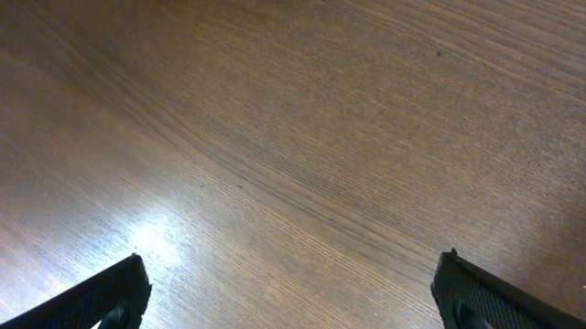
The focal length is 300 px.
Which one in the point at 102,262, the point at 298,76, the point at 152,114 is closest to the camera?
the point at 298,76

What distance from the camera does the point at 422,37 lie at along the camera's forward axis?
0.225m

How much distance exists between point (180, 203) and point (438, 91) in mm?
246

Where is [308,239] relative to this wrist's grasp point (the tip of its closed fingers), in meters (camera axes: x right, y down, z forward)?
(0.013, 0.030, 0.159)

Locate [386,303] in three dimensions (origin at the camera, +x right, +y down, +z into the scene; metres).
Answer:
(0.075, 0.112, 0.238)

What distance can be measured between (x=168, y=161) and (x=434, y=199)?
240mm

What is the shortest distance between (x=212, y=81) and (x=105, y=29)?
0.463ft

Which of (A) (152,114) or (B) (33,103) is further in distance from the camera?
(B) (33,103)

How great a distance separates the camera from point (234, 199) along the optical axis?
0.272m

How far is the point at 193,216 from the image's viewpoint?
284 mm

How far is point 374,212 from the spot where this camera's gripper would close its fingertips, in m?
0.157

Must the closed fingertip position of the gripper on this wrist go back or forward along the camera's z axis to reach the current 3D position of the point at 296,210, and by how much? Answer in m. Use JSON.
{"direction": "forward", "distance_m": 0.161}

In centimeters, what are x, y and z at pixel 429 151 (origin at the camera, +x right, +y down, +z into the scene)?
(10.3, -1.1, 22.6)

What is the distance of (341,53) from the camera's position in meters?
0.242

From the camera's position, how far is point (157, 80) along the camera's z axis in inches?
11.48

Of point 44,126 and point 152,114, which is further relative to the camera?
point 44,126

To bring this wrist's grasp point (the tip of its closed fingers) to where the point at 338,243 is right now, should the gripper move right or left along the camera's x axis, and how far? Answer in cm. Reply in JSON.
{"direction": "right", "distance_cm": 3.8}

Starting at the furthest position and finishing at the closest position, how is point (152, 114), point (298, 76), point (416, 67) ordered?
point (152, 114)
point (298, 76)
point (416, 67)

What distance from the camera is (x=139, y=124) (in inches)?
11.75

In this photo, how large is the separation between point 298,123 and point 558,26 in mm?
195

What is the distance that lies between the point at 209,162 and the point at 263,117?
6.7cm

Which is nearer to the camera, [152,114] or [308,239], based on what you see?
[308,239]

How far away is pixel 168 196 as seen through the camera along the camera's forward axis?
0.956 feet

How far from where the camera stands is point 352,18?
0.784 ft

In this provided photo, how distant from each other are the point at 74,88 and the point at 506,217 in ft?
1.395

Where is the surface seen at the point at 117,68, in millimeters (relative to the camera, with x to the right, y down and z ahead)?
(-182, -100, 304)

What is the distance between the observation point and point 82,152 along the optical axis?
32.0cm
